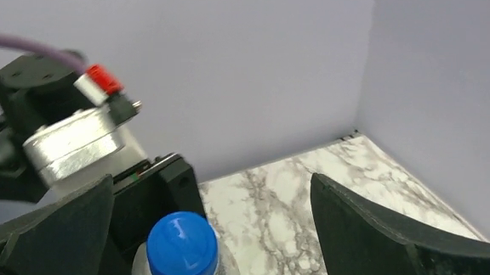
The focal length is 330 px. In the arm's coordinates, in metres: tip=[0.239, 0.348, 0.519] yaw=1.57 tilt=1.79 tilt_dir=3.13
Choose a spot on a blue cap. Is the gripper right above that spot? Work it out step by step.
Blue cap: at (182, 242)
Going straight down, the gripper lands: below the picture
Error right in the picture ≈ -0.012 m
Error up in the picture ≈ -0.025 m, ignoring height (the point only appears above the landing spot because of the viewpoint)
Picture right, in the arm's axes = (cos(yaw), sin(yaw)) = (cos(1.57), sin(1.57)) = (0.001, 1.000)
Picture up, in the arm's axes = (-sin(yaw), cos(yaw)) = (-1.000, 0.001)
Move = error right × picture right + error up × picture up = -0.012 × (0.001, 1.000) + (-0.025) × (-1.000, 0.001) = (0.025, -0.012) m
Goal = tip + move = (0.239, 0.348) + (0.025, -0.012) = (0.264, 0.336) m
Length of the move = √(0.025² + (-0.012)²) = 0.028 m
Lined up (within 0.02 m)? 0.028 ≥ 0.02, so no
